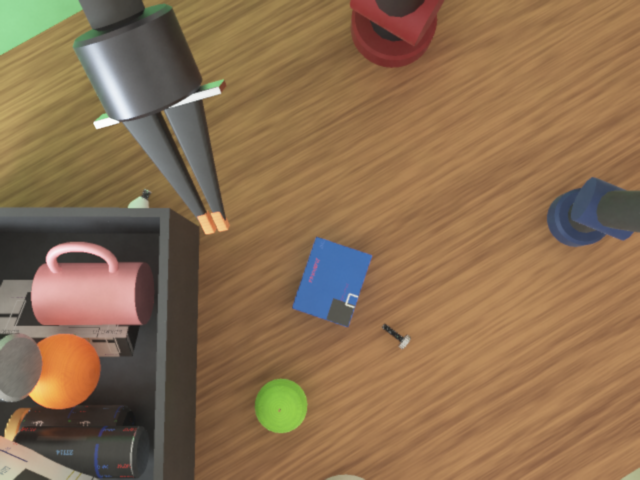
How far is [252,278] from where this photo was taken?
0.82 m

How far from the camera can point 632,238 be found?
0.83 meters

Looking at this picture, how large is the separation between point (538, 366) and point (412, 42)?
426 mm

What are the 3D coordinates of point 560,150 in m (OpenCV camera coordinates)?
(0.310, -0.116, 0.841)

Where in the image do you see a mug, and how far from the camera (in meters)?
[92,290], 0.694 meters

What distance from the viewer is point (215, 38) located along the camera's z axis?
853 mm

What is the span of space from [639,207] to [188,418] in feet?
1.75

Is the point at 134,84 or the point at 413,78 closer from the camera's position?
the point at 134,84

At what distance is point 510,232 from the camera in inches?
32.73

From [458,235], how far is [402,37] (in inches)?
9.99

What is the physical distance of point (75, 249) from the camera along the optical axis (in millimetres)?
686

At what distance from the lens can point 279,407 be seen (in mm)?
753

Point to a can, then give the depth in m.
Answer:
(91, 448), 0.672 m

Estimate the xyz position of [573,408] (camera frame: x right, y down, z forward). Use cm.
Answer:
(31.5, 21.0, 81.1)

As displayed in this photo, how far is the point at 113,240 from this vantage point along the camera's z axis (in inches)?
32.49

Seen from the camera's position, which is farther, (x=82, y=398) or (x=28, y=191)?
(x=28, y=191)

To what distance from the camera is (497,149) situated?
33.12 inches

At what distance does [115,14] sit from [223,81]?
0.09m

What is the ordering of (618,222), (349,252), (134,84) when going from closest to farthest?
(134,84) → (618,222) → (349,252)
